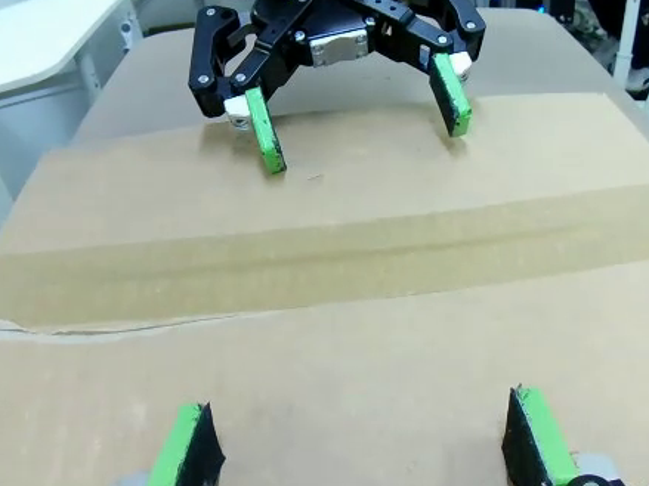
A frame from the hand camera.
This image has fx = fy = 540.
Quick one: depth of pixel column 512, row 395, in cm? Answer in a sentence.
The scene depth at pixel column 512, row 395 is 12.8 centimeters.
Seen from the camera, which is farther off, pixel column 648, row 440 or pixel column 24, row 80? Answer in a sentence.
When pixel column 648, row 440 and pixel column 24, row 80 are compared by camera distance, the farther is pixel column 24, row 80.
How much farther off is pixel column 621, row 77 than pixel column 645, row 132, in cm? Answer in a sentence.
The depth of pixel column 621, row 77 minus the depth of pixel column 645, row 132 comes out to 122.6 centimeters.
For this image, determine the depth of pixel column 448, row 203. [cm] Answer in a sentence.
The distance from the camera to pixel column 448, row 203 is 23.2 centimeters.
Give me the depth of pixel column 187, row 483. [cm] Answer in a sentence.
Pixel column 187, row 483 is at a depth of 11.3 centimeters.
